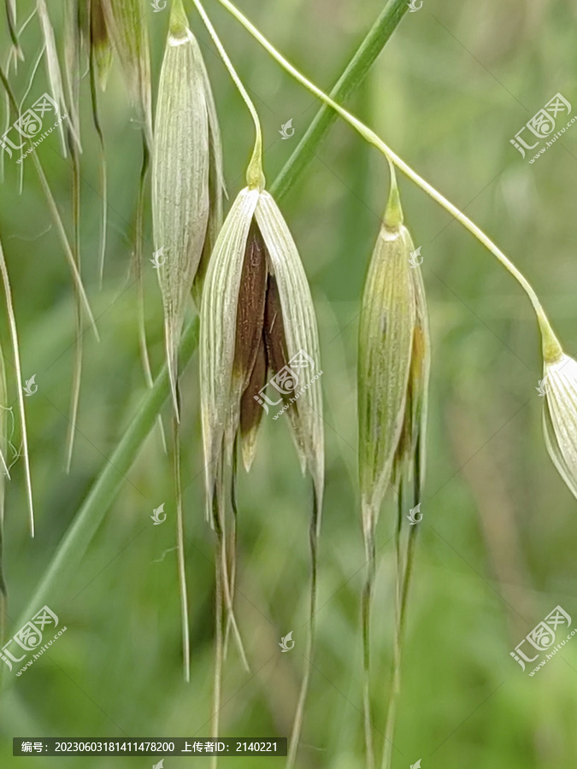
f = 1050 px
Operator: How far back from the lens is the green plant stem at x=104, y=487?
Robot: 7.4 centimetres
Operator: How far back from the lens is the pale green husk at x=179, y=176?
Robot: 6.2 centimetres
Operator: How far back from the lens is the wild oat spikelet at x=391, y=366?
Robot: 6.4 centimetres
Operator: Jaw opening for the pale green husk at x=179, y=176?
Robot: 0.3 centimetres
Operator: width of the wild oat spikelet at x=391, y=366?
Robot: 0.4 centimetres
